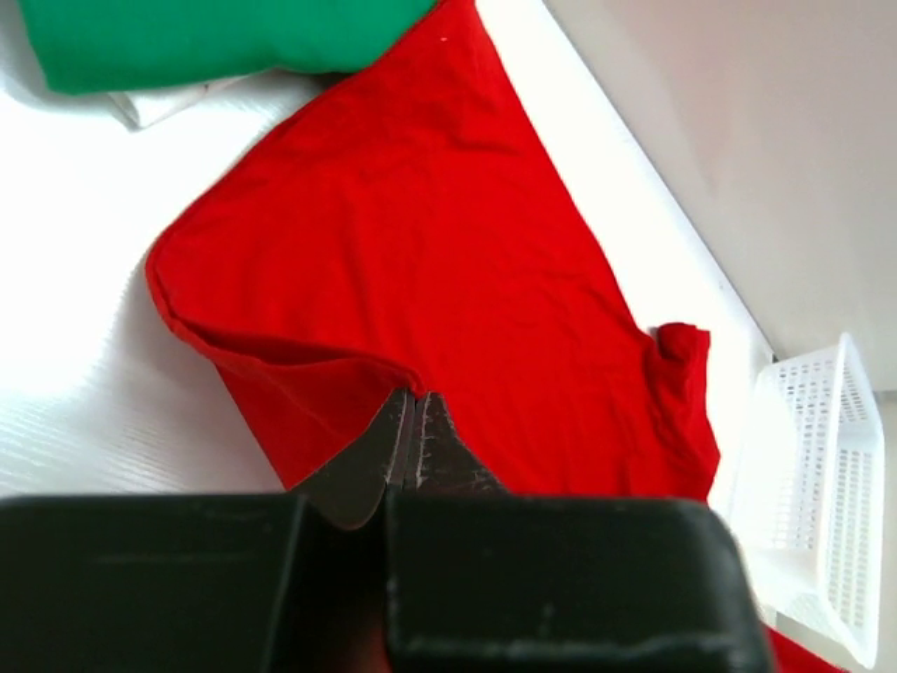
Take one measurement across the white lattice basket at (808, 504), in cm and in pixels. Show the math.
Actual span ≈ 32.7 cm
Edge pixels: (802, 623), (812, 354)
Span in pixels = √((812 − 802)² + (623 − 354)²) = 269 px
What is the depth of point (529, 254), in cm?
41.7
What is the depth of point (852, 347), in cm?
70.4
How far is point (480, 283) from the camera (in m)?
0.379
